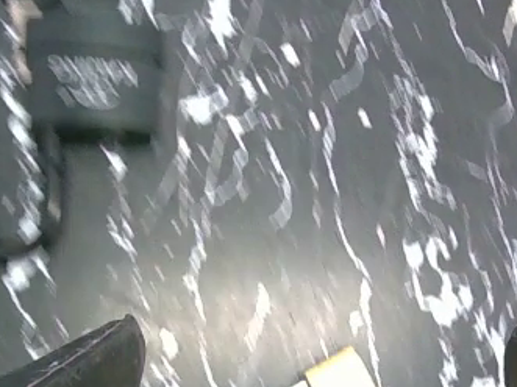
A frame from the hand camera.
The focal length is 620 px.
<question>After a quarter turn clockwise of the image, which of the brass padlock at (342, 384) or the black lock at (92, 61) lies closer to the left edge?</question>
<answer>The brass padlock.</answer>
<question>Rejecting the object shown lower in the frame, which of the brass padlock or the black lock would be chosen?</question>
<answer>The black lock.</answer>
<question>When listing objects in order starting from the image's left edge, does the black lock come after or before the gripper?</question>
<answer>Before.</answer>
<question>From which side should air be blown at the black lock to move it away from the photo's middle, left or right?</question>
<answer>Right.</answer>
